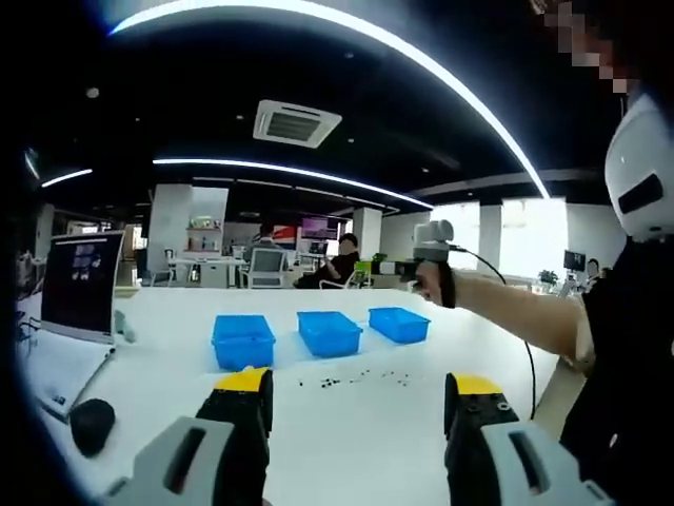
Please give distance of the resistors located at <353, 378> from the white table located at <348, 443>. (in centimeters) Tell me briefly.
About 16 cm apart.

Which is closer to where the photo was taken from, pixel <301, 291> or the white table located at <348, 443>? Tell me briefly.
The white table located at <348, 443> is nearer the lens.

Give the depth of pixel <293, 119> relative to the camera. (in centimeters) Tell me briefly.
Roughly 198 cm from the viewpoint.

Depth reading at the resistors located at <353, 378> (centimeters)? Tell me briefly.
I'd say 36 cm.

